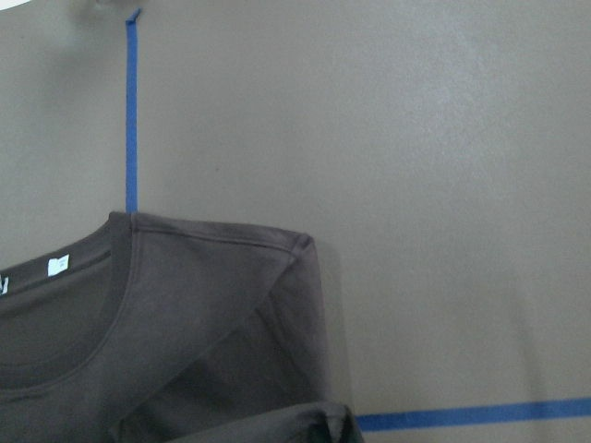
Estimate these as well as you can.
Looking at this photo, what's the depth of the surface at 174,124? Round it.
Maybe 14 in.
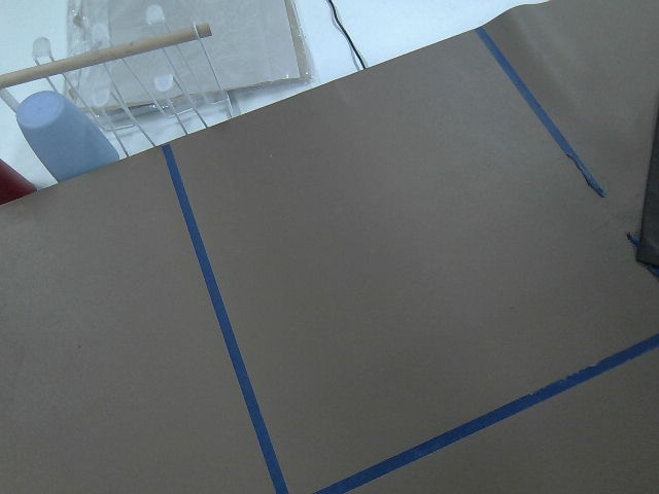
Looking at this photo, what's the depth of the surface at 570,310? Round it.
Maybe 18 in.
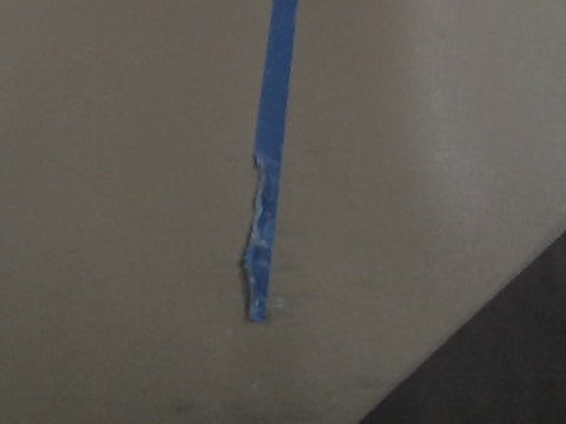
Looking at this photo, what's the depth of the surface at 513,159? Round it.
Maybe 9 in.
